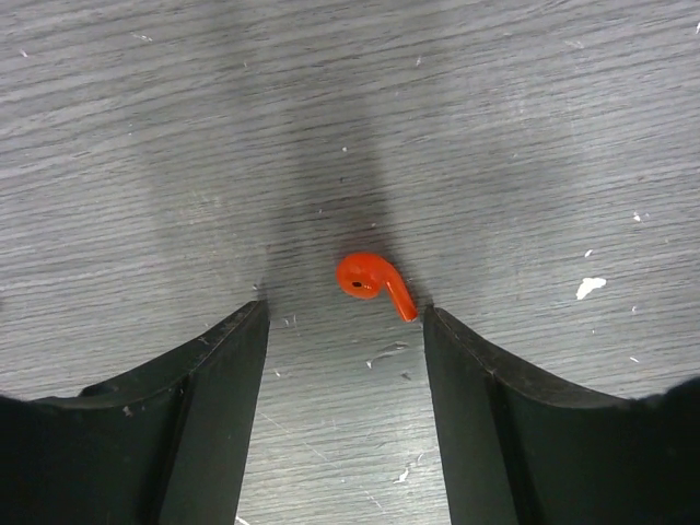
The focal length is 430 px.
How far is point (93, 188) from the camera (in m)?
0.14
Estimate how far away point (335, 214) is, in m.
0.14
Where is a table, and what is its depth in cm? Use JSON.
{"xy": [525, 131], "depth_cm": 13.1}
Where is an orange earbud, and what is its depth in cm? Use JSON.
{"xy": [372, 282], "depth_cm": 14.2}
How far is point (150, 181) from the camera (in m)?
0.14
